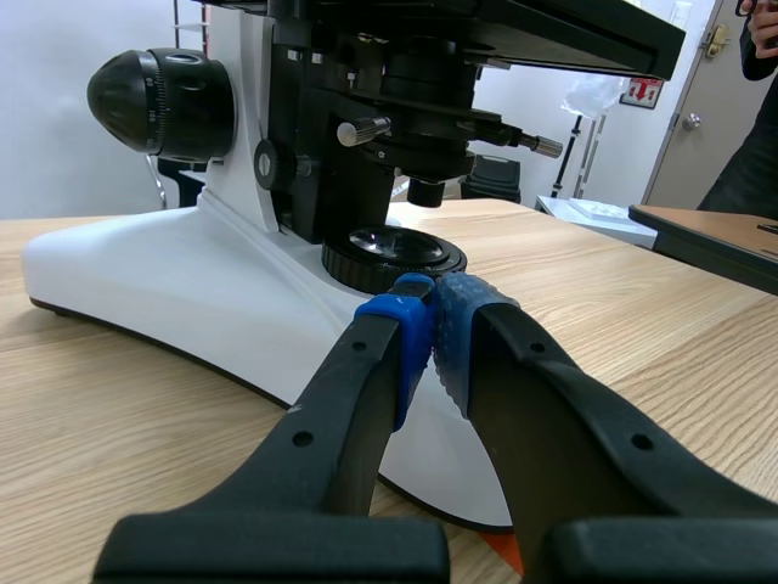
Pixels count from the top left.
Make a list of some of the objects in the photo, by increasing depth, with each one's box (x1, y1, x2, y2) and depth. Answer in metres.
- orange flat object: [480, 533, 524, 577]; 0.179 m
- brown table: [0, 200, 778, 584]; 0.203 m
- white and black microscope: [23, 0, 683, 530]; 0.205 m
- brown table: [630, 206, 778, 294]; 0.734 m
- clear plastic bag: [562, 73, 628, 119]; 2.140 m
- beige door: [643, 0, 772, 209]; 2.643 m

